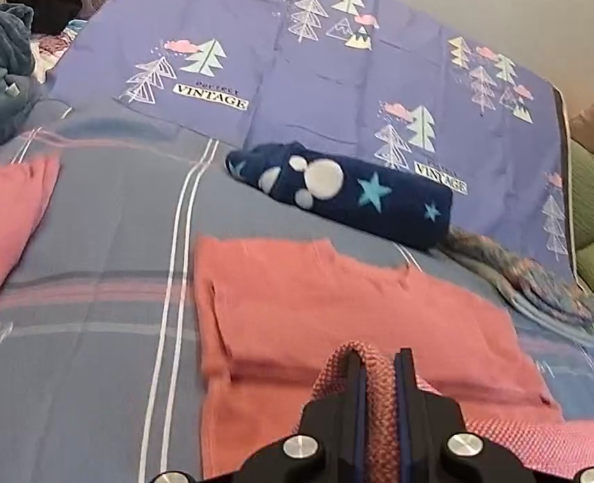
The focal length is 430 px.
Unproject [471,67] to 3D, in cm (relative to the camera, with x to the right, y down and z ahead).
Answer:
(54.9, -58.2, 124.0)

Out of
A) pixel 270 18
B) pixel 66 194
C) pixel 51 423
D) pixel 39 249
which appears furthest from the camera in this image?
pixel 270 18

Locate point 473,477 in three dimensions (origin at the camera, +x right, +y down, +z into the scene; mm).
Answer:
(30, 43, 65)

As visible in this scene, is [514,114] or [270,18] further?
[514,114]

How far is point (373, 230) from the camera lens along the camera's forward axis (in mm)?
655

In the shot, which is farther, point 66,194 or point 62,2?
point 62,2

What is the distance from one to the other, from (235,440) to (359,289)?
24.2cm

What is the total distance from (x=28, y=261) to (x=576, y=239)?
1.610 metres

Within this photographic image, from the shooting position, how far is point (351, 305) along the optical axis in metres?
0.431

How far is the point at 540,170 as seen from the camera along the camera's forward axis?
1.199 m

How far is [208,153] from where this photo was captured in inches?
28.77

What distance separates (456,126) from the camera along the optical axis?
1.147 m

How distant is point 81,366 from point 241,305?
0.488 ft

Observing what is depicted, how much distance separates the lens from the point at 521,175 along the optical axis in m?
1.170

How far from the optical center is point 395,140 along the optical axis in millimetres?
1023

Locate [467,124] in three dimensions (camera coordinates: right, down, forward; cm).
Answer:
(49.2, -35.3, 116.2)

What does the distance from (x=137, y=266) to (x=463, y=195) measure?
88.2cm

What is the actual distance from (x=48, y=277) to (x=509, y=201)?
3.687ft

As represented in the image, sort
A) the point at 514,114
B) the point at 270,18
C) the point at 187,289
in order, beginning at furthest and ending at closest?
the point at 514,114 → the point at 270,18 → the point at 187,289

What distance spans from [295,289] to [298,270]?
0.031 metres

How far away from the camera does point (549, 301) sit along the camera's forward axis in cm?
56.0

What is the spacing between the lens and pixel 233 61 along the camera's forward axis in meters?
0.990
